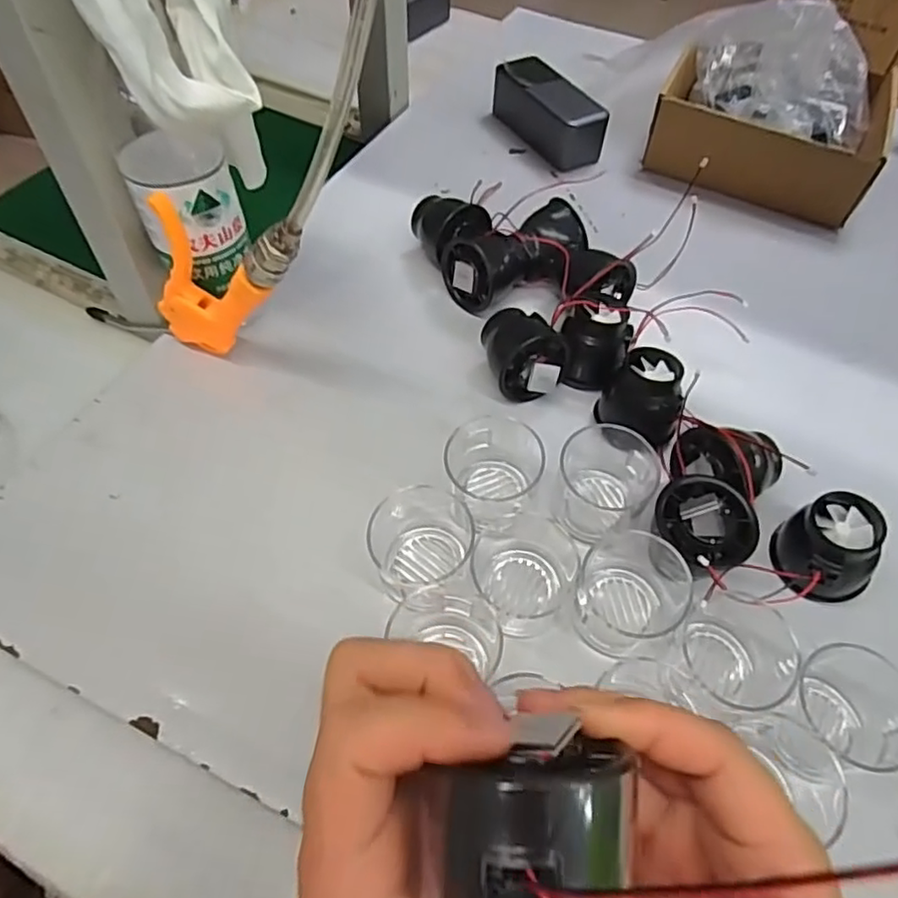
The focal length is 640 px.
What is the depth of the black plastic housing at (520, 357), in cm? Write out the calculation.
Edge pixels: (518, 308), (518, 403)
True size ≈ 6.9 cm
Apparent size = 403 - 308 = 95 px
Depth = focal length × true size / apparent size = 640 × 6.9 / 95 = 46.5 cm
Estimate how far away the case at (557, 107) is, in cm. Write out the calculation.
Edge pixels: (495, 74), (600, 154)
True size ≈ 13.6 cm
Apparent size = √((600 - 495)² + (154 - 74)²) = 132 px
Depth = focal length × true size / apparent size = 640 × 13.6 / 132 = 65.9 cm
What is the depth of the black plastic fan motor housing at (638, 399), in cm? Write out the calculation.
Edge pixels: (665, 351), (629, 429)
True size ≈ 6.0 cm
Apparent size = √((665 - 629)² + (429 - 351)²) = 86 px
Depth = focal length × true size / apparent size = 640 × 6.0 / 86 = 44.7 cm
